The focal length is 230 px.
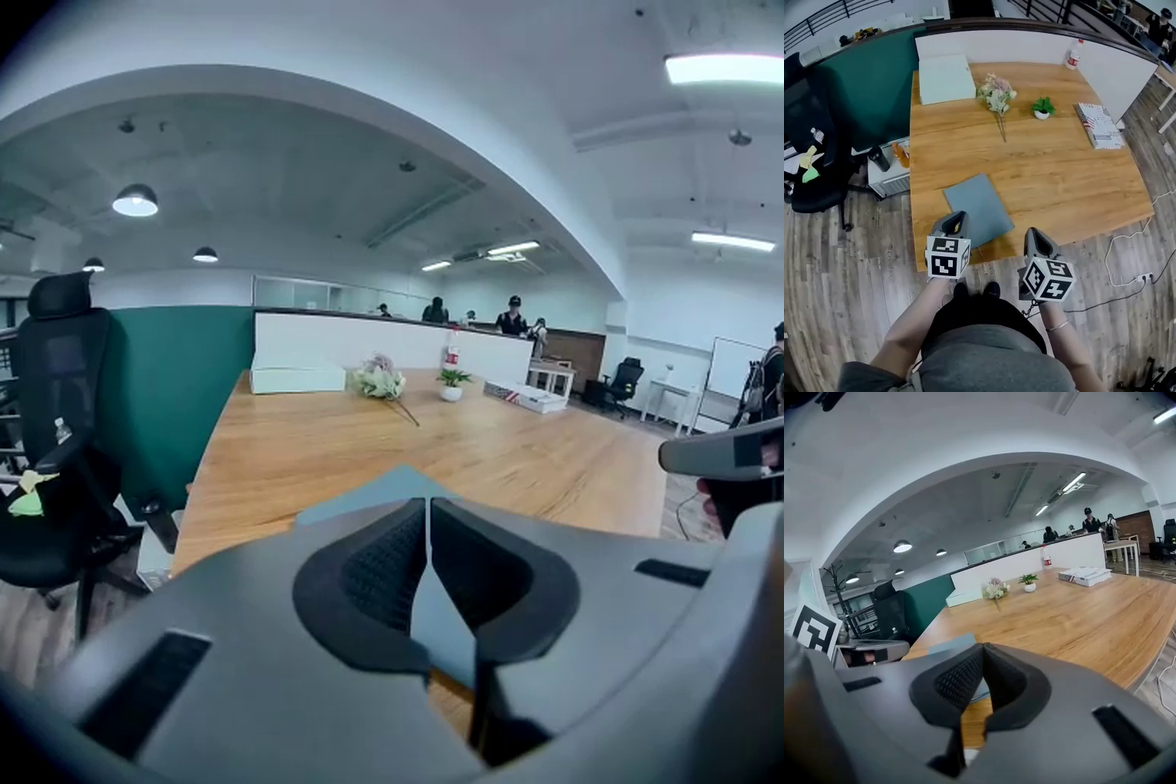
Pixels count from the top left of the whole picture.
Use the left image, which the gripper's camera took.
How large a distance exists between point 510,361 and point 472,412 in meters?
1.090

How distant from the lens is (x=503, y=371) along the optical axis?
1.411 metres

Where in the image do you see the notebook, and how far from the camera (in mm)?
(383, 495), 240 mm

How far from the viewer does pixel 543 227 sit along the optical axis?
167.2 cm

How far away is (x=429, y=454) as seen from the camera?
34.9 cm

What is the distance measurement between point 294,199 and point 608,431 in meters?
5.220

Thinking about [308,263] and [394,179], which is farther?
[308,263]

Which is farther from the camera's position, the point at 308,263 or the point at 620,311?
the point at 308,263

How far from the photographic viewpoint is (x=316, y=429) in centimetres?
40.4

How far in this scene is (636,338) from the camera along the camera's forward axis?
2.948 meters

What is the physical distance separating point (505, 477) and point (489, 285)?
6273 mm

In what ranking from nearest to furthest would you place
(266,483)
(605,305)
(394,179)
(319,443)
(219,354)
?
(266,483), (319,443), (219,354), (394,179), (605,305)

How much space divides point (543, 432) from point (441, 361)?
77.3cm

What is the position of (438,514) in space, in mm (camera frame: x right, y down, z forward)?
(20, 54, 94)

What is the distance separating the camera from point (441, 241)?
15.704 ft

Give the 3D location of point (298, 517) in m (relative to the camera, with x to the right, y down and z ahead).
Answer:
(-0.093, 0.122, 0.205)

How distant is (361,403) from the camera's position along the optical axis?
55.2 centimetres

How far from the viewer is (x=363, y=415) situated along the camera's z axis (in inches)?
18.99
